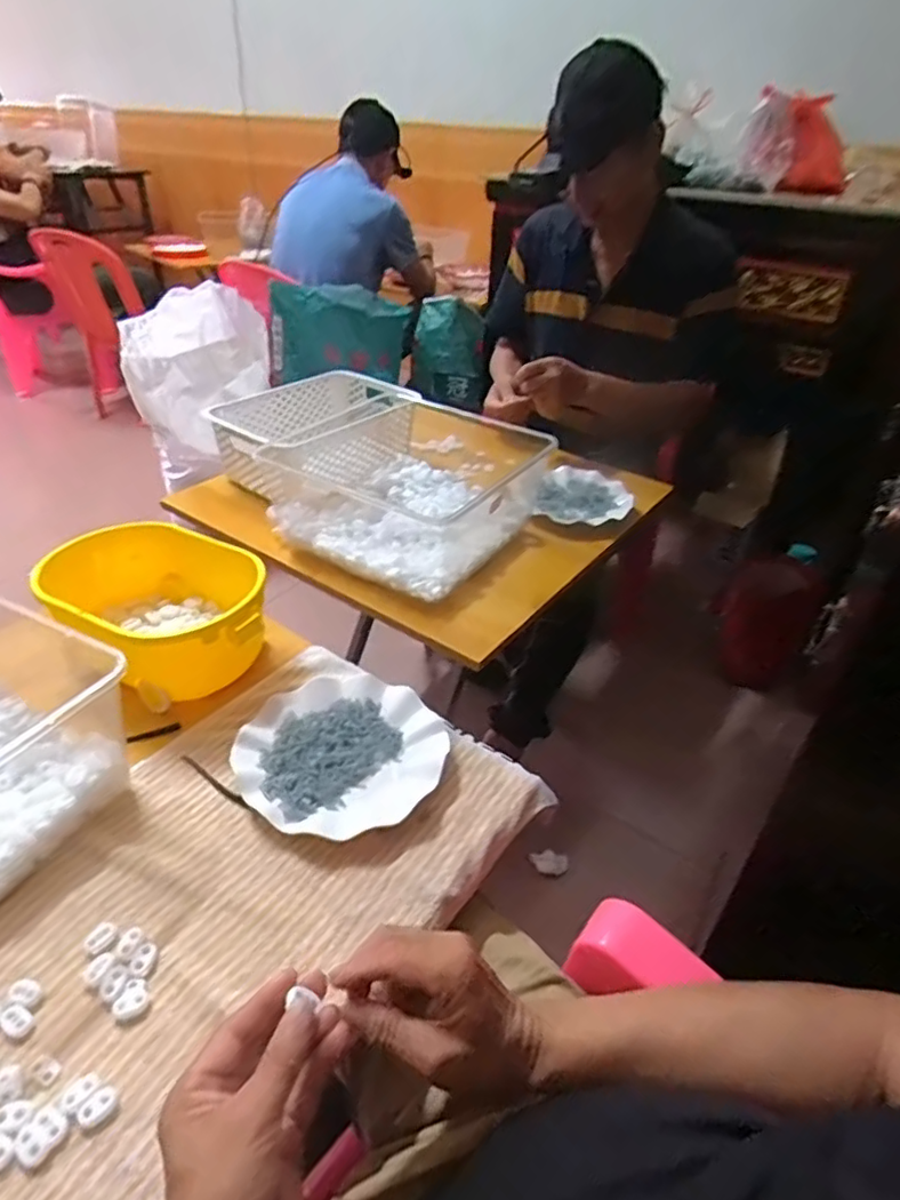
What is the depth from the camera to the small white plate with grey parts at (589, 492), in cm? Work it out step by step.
Edge pixels: (537, 490), (634, 507)
Actual span across the line of sight ≈ 15.8 cm
Span in pixels = sqrt((634 - 537)^2 + (507 - 490)^2) = 98 px
Focal length ≈ 670 px
Depth = focal length * actual span / span in pixels = 670 * 15.8 / 98 = 108.0 cm
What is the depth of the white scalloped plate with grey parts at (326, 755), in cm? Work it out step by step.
Edge pixels: (228, 757), (448, 755)
Actual span across the line of sight ≈ 20.0 cm
Span in pixels = sqrt((448 - 228)^2 + (757 - 755)^2) = 220 px
Depth = focal length * actual span / span in pixels = 670 * 20.0 / 220 = 60.9 cm
